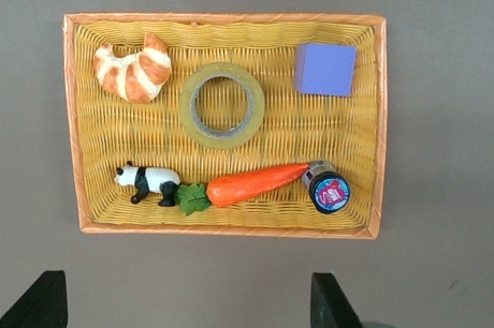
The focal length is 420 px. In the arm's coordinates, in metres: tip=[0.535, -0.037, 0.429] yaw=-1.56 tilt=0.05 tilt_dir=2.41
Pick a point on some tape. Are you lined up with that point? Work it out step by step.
Tape: pixel (215, 138)
Where the gripper would land: (218, 149)
Gap right in the picture ≈ -0.004 m
Gap up in the picture ≈ 0.015 m
Picture right, in the arm's axes = (cos(yaw), sin(yaw)) = (cos(-1.56), sin(-1.56)) = (0.011, -1.000)
Picture up, in the arm's axes = (-sin(yaw), cos(yaw)) = (1.000, 0.011)
Move = gap right * picture right + gap up * picture up = -0.004 * (0.011, -1.000) + 0.015 * (1.000, 0.011) = (0.015, 0.004) m
New position = tip + move = (0.535, -0.037) + (0.015, 0.004) = (0.550, -0.033) m
Length of the move = sqrt(0.015^2 + 0.004^2) = 0.016 m
Lined up (within 0.02 m)? 0.016 < 0.02, so yes
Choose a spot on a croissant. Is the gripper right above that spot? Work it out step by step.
Croissant: pixel (136, 77)
Where the gripper would land: (218, 149)
Gap right in the picture ≈ -0.102 m
Gap up in the picture ≈ 0.097 m
Picture right, in the arm's axes = (cos(yaw), sin(yaw)) = (cos(-1.56), sin(-1.56)) = (0.011, -1.000)
Picture up, in the arm's axes = (-sin(yaw), cos(yaw)) = (1.000, 0.011)
Move = gap right * picture right + gap up * picture up = -0.102 * (0.011, -1.000) + 0.097 * (1.000, 0.011) = (0.096, 0.103) m
New position = tip + move = (0.535, -0.037) + (0.096, 0.103) = (0.631, 0.066) m
Length of the move = sqrt(0.096^2 + 0.103^2) = 0.141 m
Lined up (within 0.02 m)? 0.141 >= 0.02, so no
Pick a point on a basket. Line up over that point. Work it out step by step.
Basket: pixel (305, 128)
Where the gripper would land: (218, 149)
Gap right in the picture ≈ 0.121 m
Gap up in the picture ≈ 0.025 m
Picture right, in the arm's axes = (cos(yaw), sin(yaw)) = (cos(-1.56), sin(-1.56)) = (0.011, -1.000)
Picture up, in the arm's axes = (-sin(yaw), cos(yaw)) = (1.000, 0.011)
Move = gap right * picture right + gap up * picture up = 0.121 * (0.011, -1.000) + 0.025 * (1.000, 0.011) = (0.026, -0.121) m
New position = tip + move = (0.535, -0.037) + (0.026, -0.121) = (0.561, -0.158) m
Length of the move = sqrt(0.026^2 + (-0.121)^2) = 0.124 m
Lined up before moving (within 0.02 m)? 0.124 >= 0.02, so no
